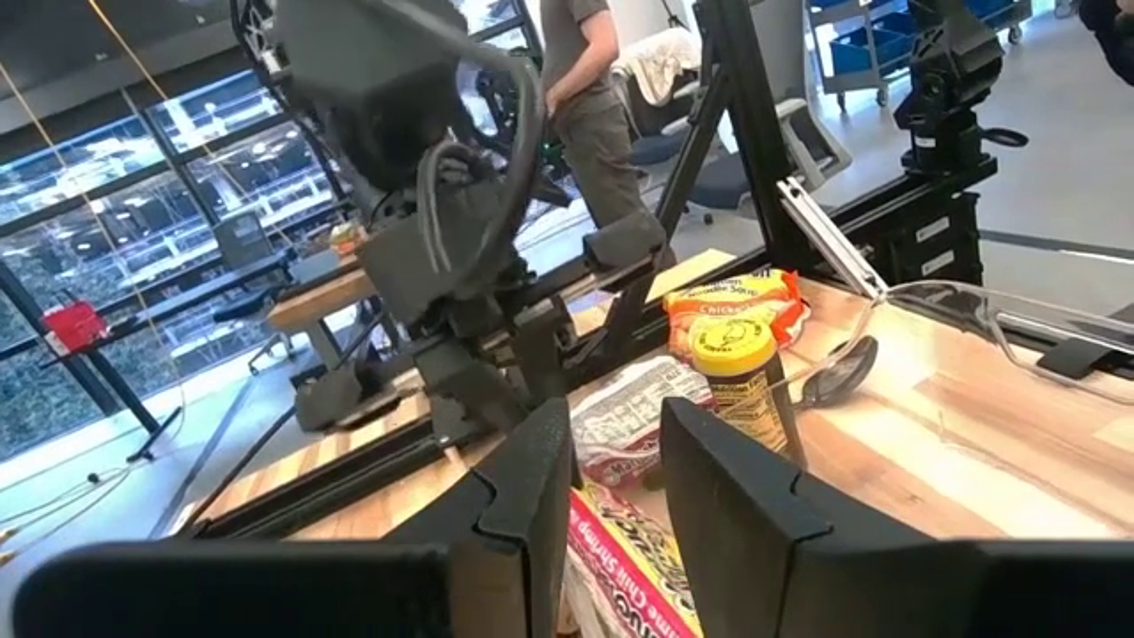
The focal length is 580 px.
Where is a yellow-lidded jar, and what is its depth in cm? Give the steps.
Location: (737, 362)
Edges: (717, 404), (786, 386)
Size in pixels = sqrt((786 - 717)^2 + (404 - 386)^2) = 71 px
Real size: about 4.4 cm
Distance = focal length * real size / size in pixels = 580 * 4.4 / 71 = 35.9 cm
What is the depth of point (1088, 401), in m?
0.343
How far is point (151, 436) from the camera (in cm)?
397.8
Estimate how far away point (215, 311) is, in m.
4.285
